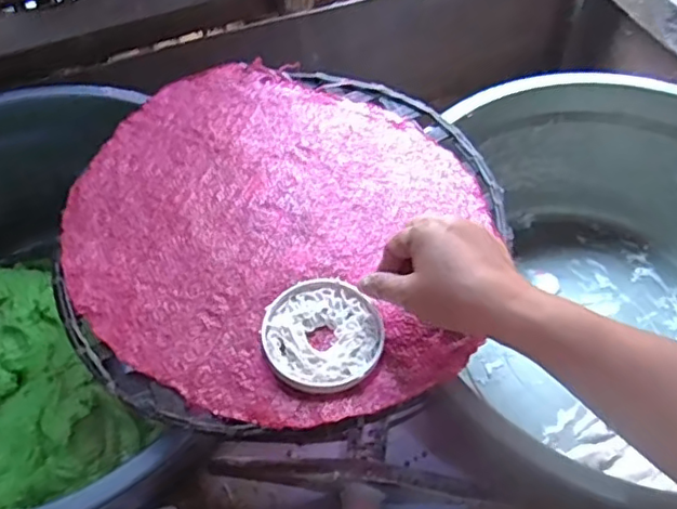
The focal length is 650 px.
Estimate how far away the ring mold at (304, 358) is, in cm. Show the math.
Endpoints: (260, 334), (384, 334)
Actual size ~ 9.0 cm
Apparent size = 384 - 260 = 124 px
Depth = focal length * actual size / apparent size = 650 * 9.0 / 124 = 47.2 cm
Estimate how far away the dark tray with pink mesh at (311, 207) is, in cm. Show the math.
Endpoints: (60, 235), (511, 235)
Actual size ~ 37.0 cm
Apparent size = 511 - 60 = 451 px
Depth = focal length * actual size / apparent size = 650 * 37.0 / 451 = 53.3 cm
